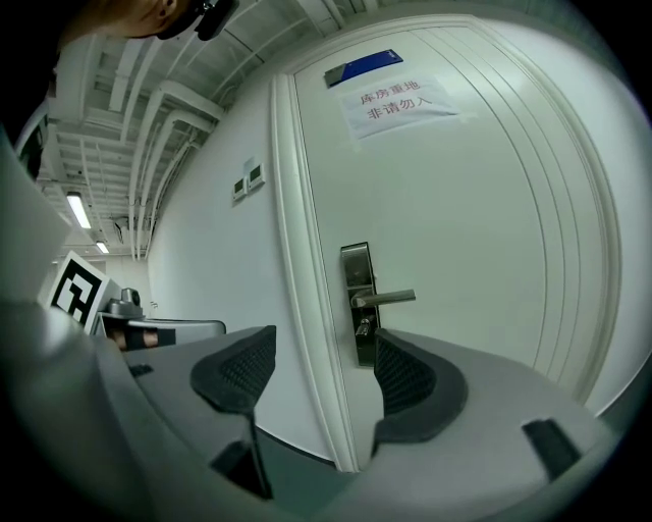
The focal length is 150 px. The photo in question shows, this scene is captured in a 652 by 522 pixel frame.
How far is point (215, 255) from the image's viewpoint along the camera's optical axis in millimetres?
693

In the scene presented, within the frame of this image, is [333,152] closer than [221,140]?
Yes

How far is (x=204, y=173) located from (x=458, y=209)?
1.32m

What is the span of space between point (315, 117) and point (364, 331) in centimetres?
67.4

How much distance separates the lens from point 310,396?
0.45m

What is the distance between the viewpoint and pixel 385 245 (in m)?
0.34

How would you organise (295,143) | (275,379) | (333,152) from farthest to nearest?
(275,379)
(295,143)
(333,152)

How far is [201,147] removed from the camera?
2.945ft

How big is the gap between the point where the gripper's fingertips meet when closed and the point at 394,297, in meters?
0.22

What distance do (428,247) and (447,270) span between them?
66 millimetres

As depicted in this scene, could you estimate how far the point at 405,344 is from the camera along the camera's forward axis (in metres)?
0.06

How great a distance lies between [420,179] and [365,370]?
1.660ft

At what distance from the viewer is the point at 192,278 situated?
904 millimetres

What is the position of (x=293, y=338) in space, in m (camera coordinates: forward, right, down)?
(0.465, -0.107, 0.271)

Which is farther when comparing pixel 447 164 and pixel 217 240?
pixel 217 240

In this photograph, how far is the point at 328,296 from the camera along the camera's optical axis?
0.41 meters

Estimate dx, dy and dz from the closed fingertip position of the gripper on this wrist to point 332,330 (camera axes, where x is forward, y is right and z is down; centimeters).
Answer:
(29.8, 2.5, 15.5)

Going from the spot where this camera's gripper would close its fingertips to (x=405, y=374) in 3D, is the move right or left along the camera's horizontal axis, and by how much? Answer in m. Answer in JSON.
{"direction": "right", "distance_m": 0.043}

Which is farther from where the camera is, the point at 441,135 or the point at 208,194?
the point at 208,194

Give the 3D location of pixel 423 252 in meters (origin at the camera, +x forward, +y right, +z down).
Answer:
(0.302, 0.211, -0.010)

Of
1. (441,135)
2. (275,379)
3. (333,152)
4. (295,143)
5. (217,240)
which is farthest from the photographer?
(217,240)

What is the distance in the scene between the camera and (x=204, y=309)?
816mm

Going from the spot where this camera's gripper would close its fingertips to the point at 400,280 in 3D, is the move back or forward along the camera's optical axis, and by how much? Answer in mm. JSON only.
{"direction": "forward", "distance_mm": 219}

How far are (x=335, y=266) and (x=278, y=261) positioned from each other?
19.7 cm

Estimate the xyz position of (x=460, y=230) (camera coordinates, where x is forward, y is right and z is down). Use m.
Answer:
(0.263, 0.286, -0.055)

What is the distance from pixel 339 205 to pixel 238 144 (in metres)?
0.68

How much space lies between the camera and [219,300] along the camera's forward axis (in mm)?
696
